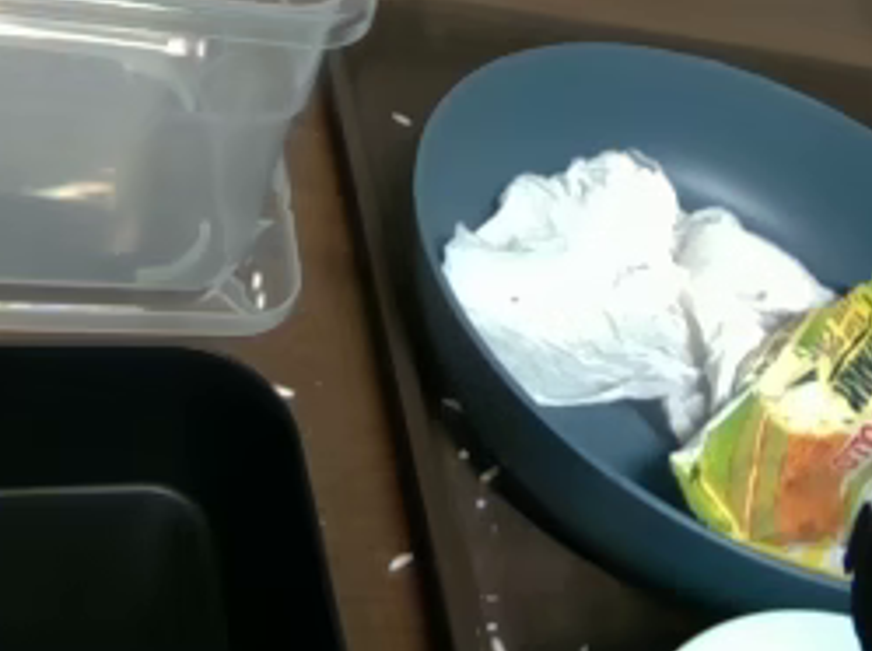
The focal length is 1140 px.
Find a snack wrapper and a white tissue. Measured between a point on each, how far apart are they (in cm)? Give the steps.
Snack wrapper: pixel (866, 379), depth: about 32.5 cm
White tissue: pixel (625, 295), depth: about 32.5 cm
Gap across the image: about 7.4 cm
Depth gap = 32.5 - 32.5 = 0.0 cm
Total distance = sqrt(gap across the image^2 + depth gap^2) = sqrt(7.4^2 + 0.0^2) = 7.4 cm
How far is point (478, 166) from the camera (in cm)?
35.0
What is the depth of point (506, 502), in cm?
28.8
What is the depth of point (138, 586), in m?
0.246
